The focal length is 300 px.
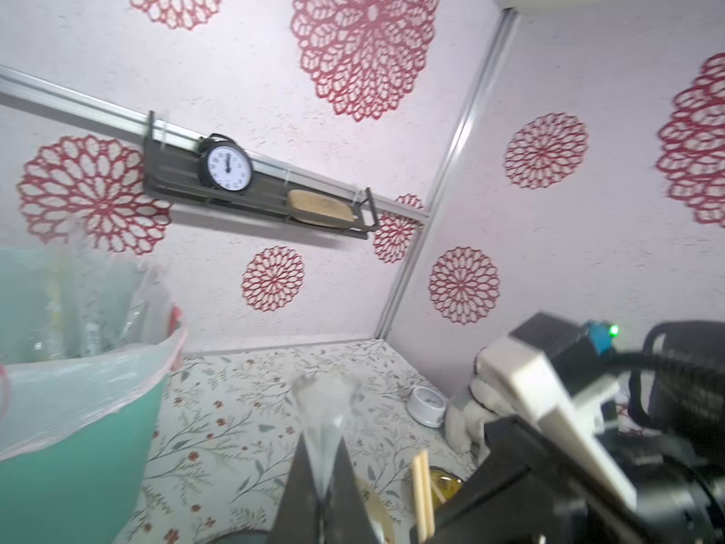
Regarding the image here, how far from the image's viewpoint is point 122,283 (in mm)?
341

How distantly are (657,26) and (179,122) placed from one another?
93.7cm

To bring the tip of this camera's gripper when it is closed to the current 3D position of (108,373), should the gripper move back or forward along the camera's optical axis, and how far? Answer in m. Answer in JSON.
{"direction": "forward", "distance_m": 0.114}

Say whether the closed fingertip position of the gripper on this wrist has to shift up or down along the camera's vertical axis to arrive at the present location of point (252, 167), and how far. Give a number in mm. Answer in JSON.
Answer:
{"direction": "up", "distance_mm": 216}

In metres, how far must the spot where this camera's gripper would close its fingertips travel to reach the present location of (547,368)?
0.101

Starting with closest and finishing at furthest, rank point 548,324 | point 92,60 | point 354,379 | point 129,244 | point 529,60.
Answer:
point 548,324, point 92,60, point 129,244, point 354,379, point 529,60

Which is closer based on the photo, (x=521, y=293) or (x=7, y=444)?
(x=7, y=444)

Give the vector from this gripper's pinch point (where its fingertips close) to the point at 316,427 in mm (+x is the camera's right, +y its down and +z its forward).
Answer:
(-1, -13, -19)

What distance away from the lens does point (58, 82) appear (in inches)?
14.61

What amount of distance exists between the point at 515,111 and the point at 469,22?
0.241 meters

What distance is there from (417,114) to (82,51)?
0.695 metres

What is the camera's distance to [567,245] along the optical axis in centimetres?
76.1

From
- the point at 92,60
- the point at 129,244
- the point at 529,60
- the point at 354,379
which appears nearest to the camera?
the point at 92,60

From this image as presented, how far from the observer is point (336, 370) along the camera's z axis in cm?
76.7

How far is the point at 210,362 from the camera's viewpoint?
0.613 metres

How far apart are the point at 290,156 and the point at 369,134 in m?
0.217

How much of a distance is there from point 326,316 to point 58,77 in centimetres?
72.1

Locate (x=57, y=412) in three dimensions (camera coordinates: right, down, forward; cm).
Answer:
(-21.2, 9.2, 18.9)

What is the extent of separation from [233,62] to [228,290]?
0.426 meters

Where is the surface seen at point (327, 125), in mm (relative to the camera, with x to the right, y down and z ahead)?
(-82, -303, 665)

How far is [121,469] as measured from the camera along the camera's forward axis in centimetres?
28.0

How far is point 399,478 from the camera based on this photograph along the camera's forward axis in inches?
2.89

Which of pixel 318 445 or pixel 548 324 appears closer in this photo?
pixel 318 445

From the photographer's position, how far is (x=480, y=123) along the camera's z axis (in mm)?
934

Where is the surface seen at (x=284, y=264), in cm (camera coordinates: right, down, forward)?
(-20.0, -1.6, 74.5)

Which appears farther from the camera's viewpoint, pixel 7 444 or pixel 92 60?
pixel 92 60

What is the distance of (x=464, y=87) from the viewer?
2.913ft
